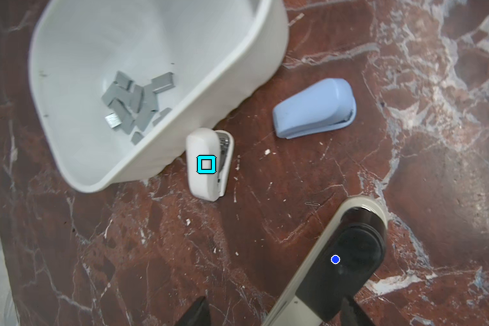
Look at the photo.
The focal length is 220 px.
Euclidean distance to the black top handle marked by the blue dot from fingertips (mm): 47
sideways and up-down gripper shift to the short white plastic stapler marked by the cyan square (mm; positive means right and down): [-56, -20]
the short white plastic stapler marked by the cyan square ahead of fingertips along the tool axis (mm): 109
